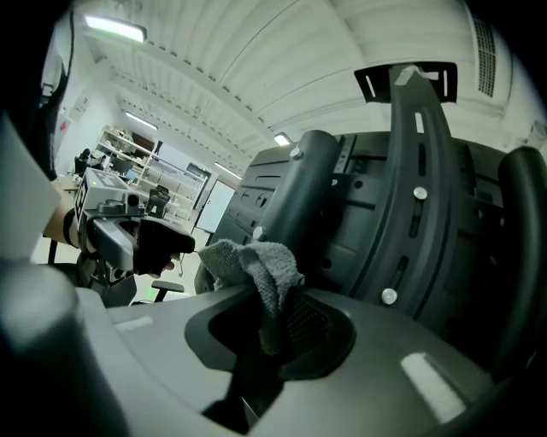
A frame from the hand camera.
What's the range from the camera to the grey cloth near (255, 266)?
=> Approximately 9.1 cm.
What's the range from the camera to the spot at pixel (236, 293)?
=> Approximately 7.6 cm.
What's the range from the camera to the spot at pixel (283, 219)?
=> Approximately 11.5 cm.
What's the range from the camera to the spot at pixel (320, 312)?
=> Approximately 6.0 cm.
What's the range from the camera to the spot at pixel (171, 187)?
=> Approximately 356.1 cm.
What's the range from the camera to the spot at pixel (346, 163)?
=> Approximately 20.8 cm.
